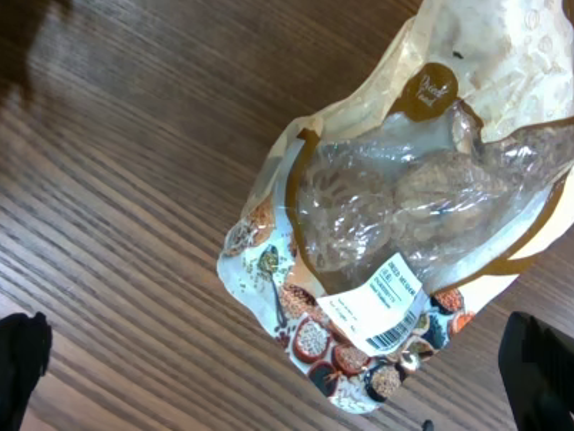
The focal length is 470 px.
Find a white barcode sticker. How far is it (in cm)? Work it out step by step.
Location: (376, 310)
Opposite edges: (343, 332), (420, 287)
Span in the image = √((420 − 343)² + (332 − 287)²) = 89 px
Physical span ≈ 3.7 cm
Distance = focal length × physical span / span in the image = 470 × 3.7 / 89 = 19.5 cm
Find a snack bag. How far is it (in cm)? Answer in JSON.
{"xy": [553, 62], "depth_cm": 15.6}
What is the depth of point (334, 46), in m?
0.193
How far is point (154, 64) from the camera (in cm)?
18.8
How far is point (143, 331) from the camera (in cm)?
20.8
